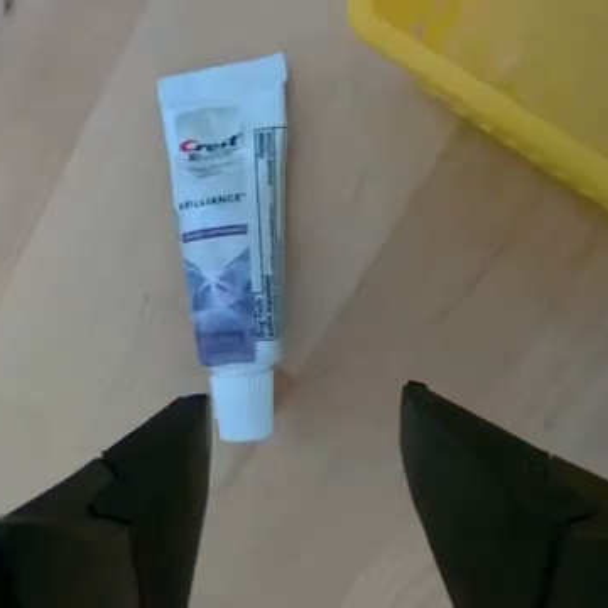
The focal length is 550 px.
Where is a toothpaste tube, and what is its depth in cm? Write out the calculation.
Pixel: (225, 237)
Opposite edges: (222, 65), (222, 439)
Span in pixels = 439 − 65 = 374 px
Physical span ≈ 10.1 cm
Depth = focal length × physical span / span in pixels = 550 × 10.1 / 374 = 14.9 cm
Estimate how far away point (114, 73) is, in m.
0.156
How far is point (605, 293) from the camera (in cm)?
13.9
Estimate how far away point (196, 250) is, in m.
0.141
